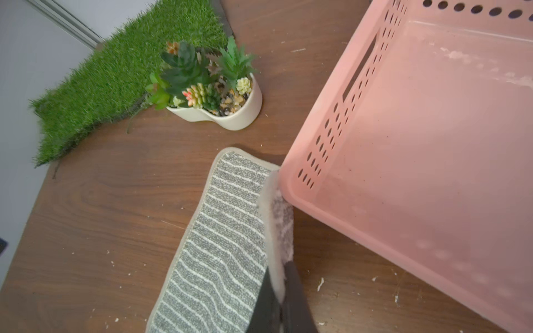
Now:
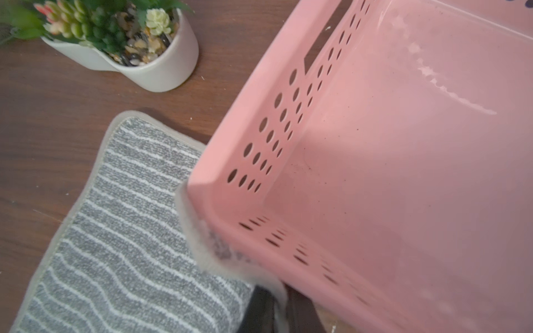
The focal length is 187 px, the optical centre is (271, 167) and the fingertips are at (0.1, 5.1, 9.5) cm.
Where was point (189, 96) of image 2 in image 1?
[258, 130]
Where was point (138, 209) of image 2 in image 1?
[236, 218]
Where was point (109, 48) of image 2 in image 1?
[213, 107]
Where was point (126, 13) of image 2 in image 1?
[218, 82]
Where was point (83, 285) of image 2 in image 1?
[206, 272]
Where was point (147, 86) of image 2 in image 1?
[229, 127]
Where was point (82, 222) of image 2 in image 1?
[198, 228]
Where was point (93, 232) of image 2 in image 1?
[206, 235]
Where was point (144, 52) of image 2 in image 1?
[231, 105]
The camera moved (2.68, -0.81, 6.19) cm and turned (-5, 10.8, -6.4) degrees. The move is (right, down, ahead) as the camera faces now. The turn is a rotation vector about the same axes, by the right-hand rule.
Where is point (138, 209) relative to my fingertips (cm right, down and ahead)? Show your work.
Same point in image 1: (236, 218)
Lens distortion: small
Corrected for the turn = (236, 218) rotated by (5, -10.8, 6.4) degrees = (194, 197)
Parallax in x = 194 - 138 = 56 px
Pixels from centre = 194 - 271 = -77 px
Depth = (focal length * move right - pixels from centre * move ahead) / parallax = (187 * 2.68 - (-77) * 6.19) / 56 = (501.16 - (-476.63)) / 56 = 977.79 / 56 = 17.5 cm
Right of the camera: about -12.5 cm
Down from the camera: about 3.7 cm
From the fingertips = (right, down, depth) - fingertips = (-12.5, 3.7, 17.5) - (0.1, 5.1, 9.5) = (-12.6, -1.4, 8.0) cm
Would the fingertips close on that exact spot? no
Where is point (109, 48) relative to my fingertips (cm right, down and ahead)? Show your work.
Same point in image 1: (213, 107)
Lens distortion: small
Corrected for the turn = (213, 107) rotated by (5, -10.8, 6.4) degrees = (178, 74)
Parallax in x = 178 - 109 = 69 px
Pixels from centre = 178 - 271 = -93 px
Depth = (focal length * move right - pixels from centre * move ahead) / parallax = (187 * 2.68 - (-93) * 6.19) / 69 = (501.16 - (-575.67)) / 69 = 1076.83 / 69 = 15.6 cm
Right of the camera: about -13.6 cm
Down from the camera: about -9.3 cm
From the fingertips = (right, down, depth) - fingertips = (-13.6, -9.3, 15.6) - (0.1, 5.1, 9.5) = (-13.7, -14.4, 6.1) cm
Would the fingertips close on that exact spot? no
